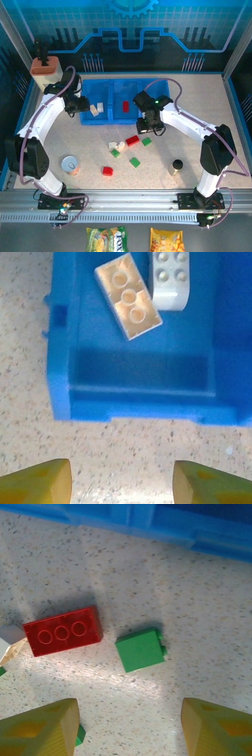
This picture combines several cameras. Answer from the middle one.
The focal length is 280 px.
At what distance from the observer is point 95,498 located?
0.854 ft

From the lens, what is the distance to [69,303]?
0.447 ft

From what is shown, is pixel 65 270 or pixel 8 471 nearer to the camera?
pixel 65 270

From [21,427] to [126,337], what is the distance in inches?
4.85

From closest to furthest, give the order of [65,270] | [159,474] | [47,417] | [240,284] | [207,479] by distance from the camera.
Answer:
[207,479] < [65,270] < [240,284] < [47,417] < [159,474]

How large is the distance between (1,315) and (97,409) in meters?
0.121

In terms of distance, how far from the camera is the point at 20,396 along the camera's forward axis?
0.792 feet

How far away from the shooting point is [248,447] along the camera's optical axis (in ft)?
0.926

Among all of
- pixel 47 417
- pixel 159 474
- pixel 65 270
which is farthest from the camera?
pixel 159 474

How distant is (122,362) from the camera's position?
251 mm

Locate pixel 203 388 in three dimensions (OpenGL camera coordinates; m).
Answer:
(0.074, -0.010, -0.264)

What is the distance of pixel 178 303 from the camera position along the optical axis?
24.2cm

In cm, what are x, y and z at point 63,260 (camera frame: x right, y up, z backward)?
(-3.1, 5.8, -13.3)

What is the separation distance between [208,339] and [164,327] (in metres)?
0.045

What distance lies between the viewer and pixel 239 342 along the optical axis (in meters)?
0.224

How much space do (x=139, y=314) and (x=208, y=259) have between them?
92 millimetres

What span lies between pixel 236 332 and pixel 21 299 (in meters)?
0.185

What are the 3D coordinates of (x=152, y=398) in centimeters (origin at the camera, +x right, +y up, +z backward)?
(2.1, -1.6, -22.1)

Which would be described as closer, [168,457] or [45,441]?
[45,441]

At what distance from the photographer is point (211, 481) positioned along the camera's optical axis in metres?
0.074

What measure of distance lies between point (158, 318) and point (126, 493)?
0.548 feet

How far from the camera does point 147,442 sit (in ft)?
0.867

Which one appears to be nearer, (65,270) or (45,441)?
(65,270)
